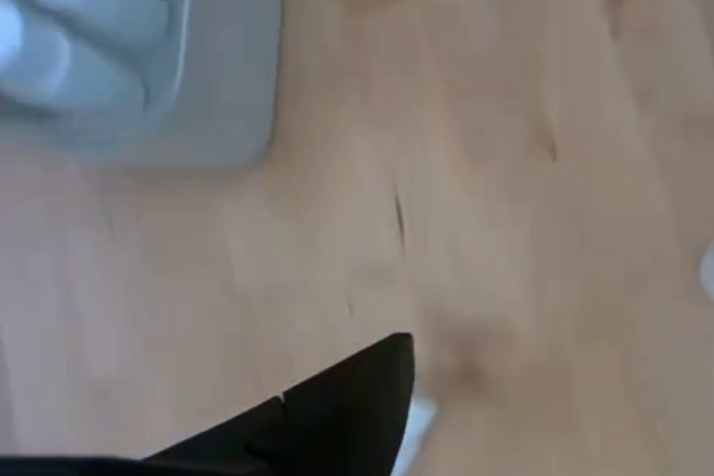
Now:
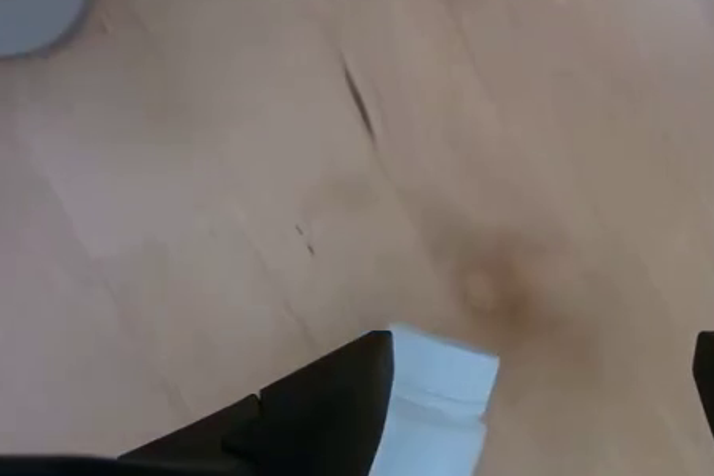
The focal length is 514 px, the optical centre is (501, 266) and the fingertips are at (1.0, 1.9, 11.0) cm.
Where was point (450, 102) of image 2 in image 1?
[459, 226]
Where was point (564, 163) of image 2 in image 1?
[529, 282]
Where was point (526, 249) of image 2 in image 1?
[490, 336]
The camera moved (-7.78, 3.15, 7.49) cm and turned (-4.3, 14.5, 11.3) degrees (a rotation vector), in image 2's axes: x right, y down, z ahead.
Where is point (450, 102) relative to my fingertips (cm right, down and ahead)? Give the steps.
In image 1: (459, 226)
Lens distortion: small
With the camera's turn undone = (459, 226) rotated by (4.3, -14.5, -11.3) degrees = (310, 207)
Disparity in x = 310 − 450 = -140 px
Pixels from centre = 310 − 501 = -191 px
Depth = (focal length × move right − pixels from centre × move ahead) ÷ disparity = (514 × (-7.78) − (-191) × 7.49) ÷ (-140) = (-3998.92 − (-1430.59)) ÷ (-140) = -2568.33 ÷ (-140) = 18.3 cm
Right of the camera = (x − centre x) × depth ÷ focal length = (450 − 501) × 18.3 ÷ 514 = -1.8 cm
Down from the camera = (y − centre y) × depth ÷ focal length = (102 − 266) × 18.3 ÷ 514 = -5.8 cm
From the fingertips = (right, down, depth) − fingertips = (-1.8, -5.8, 18.3) − (1.0, 1.9, 11.0) = (-2.8, -7.7, 7.3) cm
If I closed now, would that point be between the fingertips? no
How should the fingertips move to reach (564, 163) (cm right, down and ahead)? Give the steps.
In image 1: (529, 282)
Lens distortion: small
With the camera's turn undone = (529, 282) rotated by (4.3, -14.5, -11.3) degrees = (397, 251)
Disparity in x = 397 − 564 = -167 px
Pixels from centre = 397 − 501 = -104 px
Depth = (focal length × move right − pixels from centre × move ahead) ÷ disparity = (514 × (-7.78) − (-104) × 7.49) ÷ (-167) = (-3998.92 − (-778.96)) ÷ (-167) = -3219.96 ÷ (-167) = 19.3 cm
Right of the camera = (x − centre x) × depth ÷ focal length = (564 − 501) × 19.3 ÷ 514 = 2.4 cm
Down from the camera = (y − centre y) × depth ÷ focal length = (163 − 266) × 19.3 ÷ 514 = -3.9 cm
From the fingertips = (right, down, depth) − fingertips = (2.4, -3.9, 19.3) − (1.0, 1.9, 11.0) = (1.4, -5.8, 8.3) cm
If I closed now, would that point be between the fingertips? no
